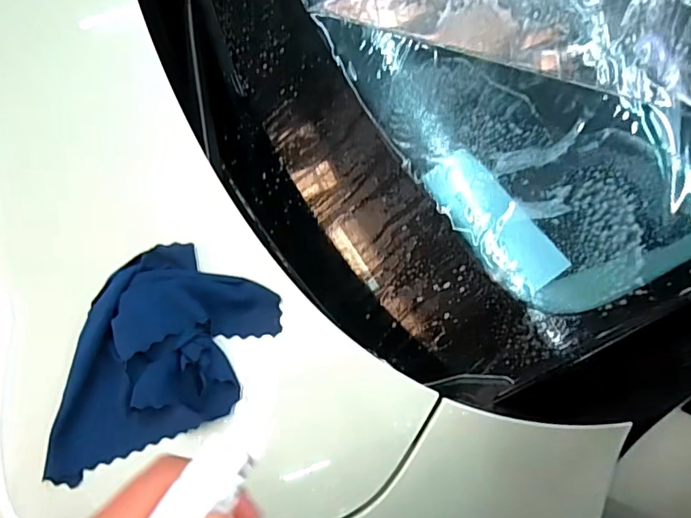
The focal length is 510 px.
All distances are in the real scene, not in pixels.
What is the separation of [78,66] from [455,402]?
7.054ft

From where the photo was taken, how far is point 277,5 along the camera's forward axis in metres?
0.553

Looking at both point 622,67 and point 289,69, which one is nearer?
point 622,67

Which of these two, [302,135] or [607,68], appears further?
[302,135]

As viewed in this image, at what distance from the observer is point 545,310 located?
0.413 m

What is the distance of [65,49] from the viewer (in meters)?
1.960

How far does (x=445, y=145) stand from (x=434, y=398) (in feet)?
0.702

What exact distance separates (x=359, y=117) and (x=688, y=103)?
25.4 centimetres

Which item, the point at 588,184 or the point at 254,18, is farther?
the point at 254,18

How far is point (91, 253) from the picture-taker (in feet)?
7.074

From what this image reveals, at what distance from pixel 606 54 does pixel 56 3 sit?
2.105 meters

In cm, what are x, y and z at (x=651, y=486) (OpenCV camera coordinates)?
(35.0, 26.1, 60.6)

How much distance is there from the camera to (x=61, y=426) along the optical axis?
1.395 feet

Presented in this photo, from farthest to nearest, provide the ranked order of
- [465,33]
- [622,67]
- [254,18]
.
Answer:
[254,18]
[465,33]
[622,67]

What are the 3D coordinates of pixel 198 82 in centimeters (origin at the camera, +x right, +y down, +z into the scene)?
(-16.5, -19.7, 56.7)

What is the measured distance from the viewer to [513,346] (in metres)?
0.427

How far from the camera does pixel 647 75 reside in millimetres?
373

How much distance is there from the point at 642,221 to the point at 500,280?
0.356 ft

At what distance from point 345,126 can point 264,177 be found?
0.366 feet

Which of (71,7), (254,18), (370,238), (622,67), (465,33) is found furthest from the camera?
(71,7)

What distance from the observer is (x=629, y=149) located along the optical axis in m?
0.385

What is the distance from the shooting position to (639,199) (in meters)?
0.381

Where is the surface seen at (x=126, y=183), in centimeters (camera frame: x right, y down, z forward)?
(-92.1, -31.6, 212.2)
